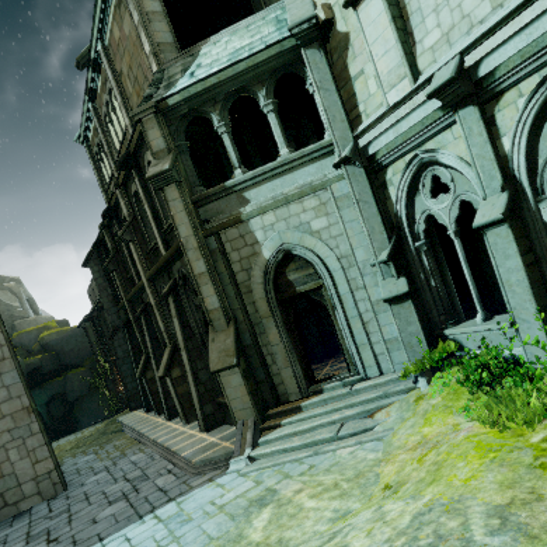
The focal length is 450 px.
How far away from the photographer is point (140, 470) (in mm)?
13687

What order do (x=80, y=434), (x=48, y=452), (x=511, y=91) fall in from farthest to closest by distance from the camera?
1. (x=80, y=434)
2. (x=48, y=452)
3. (x=511, y=91)

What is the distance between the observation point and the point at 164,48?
1397 centimetres

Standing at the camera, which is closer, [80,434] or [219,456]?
[219,456]

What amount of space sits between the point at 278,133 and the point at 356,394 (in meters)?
7.02

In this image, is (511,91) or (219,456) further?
(219,456)

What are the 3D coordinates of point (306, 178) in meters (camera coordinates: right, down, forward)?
(0.92, -2.40, 11.73)

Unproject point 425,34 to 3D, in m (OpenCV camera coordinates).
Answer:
(3.00, -4.61, 8.74)

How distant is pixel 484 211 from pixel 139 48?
40.4 feet

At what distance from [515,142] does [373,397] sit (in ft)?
20.2

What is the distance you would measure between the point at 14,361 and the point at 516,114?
600 inches

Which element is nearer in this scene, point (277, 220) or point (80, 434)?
point (277, 220)

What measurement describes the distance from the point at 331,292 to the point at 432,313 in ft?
8.49

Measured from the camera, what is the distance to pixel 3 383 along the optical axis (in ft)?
48.3

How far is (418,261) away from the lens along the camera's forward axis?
414 inches

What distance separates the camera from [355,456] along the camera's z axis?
8522 mm

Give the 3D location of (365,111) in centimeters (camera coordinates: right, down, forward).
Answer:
(222, -377, 1063)

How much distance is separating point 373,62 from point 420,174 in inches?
99.8

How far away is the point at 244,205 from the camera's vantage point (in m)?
12.3

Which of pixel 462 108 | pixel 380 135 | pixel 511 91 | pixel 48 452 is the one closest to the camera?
pixel 511 91

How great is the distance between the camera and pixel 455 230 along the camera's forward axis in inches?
376

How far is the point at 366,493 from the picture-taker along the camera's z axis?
22.7 ft

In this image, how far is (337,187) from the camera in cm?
1123
